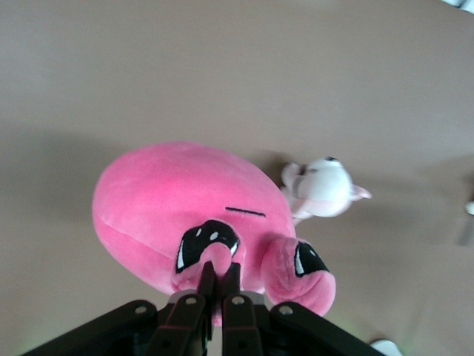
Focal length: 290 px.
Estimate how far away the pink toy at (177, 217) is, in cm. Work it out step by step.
True span ≈ 15.4 cm
Opposite edges: (93, 206), (294, 234)
Span in pixels = √((294 - 93)² + (234 - 206)²) = 203 px
Depth = focal length · true span / span in pixels = 290 · 15.4 / 203 = 22.0 cm
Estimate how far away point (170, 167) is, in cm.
22.0
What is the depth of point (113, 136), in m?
0.53
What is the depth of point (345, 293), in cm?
79.7
